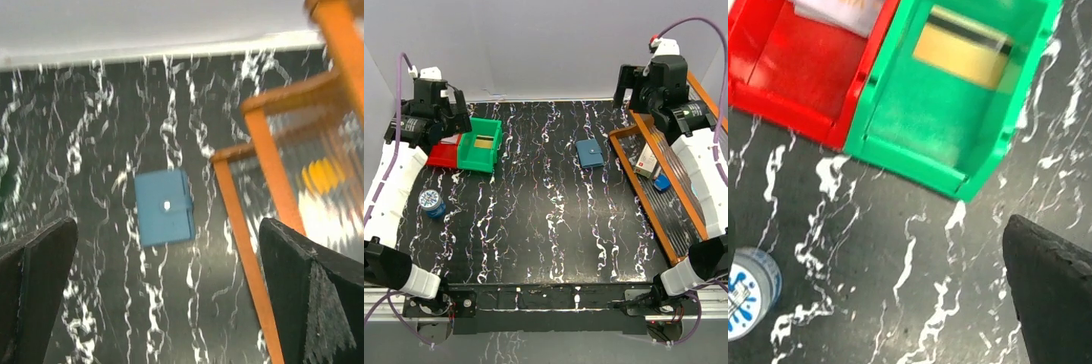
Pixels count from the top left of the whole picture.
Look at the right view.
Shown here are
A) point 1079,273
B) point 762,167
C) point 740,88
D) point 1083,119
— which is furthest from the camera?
point 1083,119

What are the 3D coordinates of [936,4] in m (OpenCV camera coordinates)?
(0.025, -0.169, 0.429)

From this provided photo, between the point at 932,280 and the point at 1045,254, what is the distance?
320 mm

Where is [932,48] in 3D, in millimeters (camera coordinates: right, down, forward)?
(20, -127, 430)

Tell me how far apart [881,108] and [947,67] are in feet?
0.243

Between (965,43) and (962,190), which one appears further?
(965,43)

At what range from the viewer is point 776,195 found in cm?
41.8

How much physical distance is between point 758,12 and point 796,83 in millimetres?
73

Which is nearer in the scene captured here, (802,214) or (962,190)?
(962,190)

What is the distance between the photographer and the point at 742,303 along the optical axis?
13.57 inches

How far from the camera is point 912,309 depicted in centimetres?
42.6

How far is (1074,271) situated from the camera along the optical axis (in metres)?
0.101

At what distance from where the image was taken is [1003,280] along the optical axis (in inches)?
17.07

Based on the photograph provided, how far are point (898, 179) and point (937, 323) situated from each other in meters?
0.139

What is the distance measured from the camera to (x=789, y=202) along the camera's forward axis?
419mm

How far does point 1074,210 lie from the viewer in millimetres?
442

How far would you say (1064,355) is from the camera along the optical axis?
0.107m
